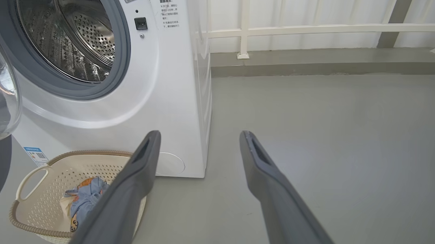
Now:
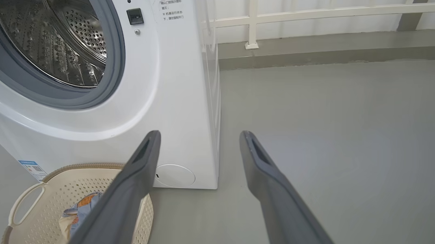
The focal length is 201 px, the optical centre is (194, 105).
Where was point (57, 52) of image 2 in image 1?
[65, 52]
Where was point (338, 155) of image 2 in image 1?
[313, 154]
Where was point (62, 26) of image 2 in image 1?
[70, 28]
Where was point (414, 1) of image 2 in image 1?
[390, 21]
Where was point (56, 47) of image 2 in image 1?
[64, 47]
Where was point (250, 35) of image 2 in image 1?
[242, 47]
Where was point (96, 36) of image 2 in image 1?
[101, 40]
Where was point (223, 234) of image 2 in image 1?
[207, 217]
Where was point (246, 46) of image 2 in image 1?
[238, 56]
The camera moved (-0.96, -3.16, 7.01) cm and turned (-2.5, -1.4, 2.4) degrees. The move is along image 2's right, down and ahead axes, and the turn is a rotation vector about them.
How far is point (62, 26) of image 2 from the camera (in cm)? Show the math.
In image 1: (70, 28)
Lens distortion: small
With the camera's turn undone = (70, 28) rotated by (2.5, 1.4, -2.4) degrees = (71, 24)
Parallax in x = 71 - 62 = 9 px, too small to triangulate
Depth by eye ≈ 54.3 cm
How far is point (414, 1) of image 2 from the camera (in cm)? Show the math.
In image 1: (390, 21)
Lens distortion: too large to triangulate
Depth by eye ≈ 88.2 cm
